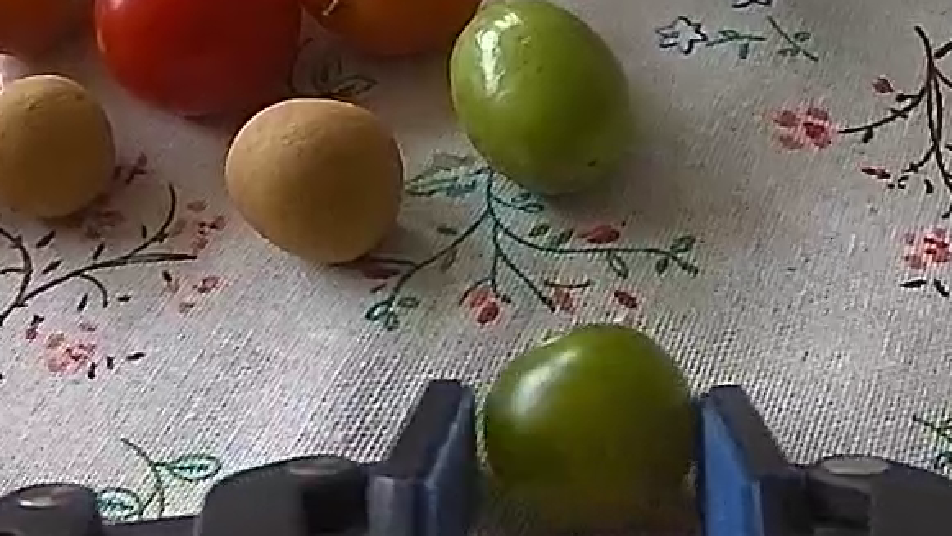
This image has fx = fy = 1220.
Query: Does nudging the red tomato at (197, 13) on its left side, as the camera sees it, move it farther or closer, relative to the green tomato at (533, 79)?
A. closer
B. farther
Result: A
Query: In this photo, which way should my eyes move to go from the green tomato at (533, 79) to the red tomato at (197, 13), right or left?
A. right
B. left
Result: B
